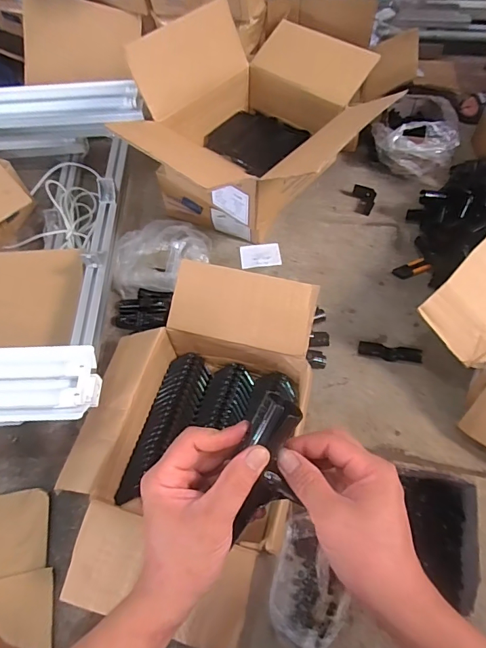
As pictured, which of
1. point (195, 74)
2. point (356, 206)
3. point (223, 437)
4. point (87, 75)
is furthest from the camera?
point (87, 75)

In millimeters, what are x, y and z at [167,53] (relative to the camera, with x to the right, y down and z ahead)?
(-161, -573, 900)

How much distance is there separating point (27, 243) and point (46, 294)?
0.672ft

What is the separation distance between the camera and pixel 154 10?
1185mm

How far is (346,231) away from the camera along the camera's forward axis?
3.475 feet

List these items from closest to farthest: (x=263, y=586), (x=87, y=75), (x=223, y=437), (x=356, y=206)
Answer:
(x=223, y=437) → (x=263, y=586) → (x=356, y=206) → (x=87, y=75)

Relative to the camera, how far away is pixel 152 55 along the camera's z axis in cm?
87.8

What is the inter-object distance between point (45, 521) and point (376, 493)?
2.171 feet

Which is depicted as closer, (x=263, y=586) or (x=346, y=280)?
(x=263, y=586)

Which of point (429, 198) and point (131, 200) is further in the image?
point (131, 200)

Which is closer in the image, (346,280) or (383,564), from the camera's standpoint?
(383,564)

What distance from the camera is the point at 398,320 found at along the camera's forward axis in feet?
3.018

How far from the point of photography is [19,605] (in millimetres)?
694

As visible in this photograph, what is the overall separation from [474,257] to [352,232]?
345 millimetres

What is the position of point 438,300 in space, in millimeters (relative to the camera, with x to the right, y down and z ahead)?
(346, -41, 742)

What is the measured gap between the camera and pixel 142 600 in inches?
11.98

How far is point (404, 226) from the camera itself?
106.2 centimetres

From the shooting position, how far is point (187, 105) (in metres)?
0.954

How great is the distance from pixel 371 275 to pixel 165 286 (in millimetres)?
472

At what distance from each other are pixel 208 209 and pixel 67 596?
2.638 feet

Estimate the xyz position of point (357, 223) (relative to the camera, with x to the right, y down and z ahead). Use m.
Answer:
(0.293, -0.256, 1.075)

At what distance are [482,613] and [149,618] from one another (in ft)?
1.986

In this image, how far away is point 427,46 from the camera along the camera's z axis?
1463 millimetres
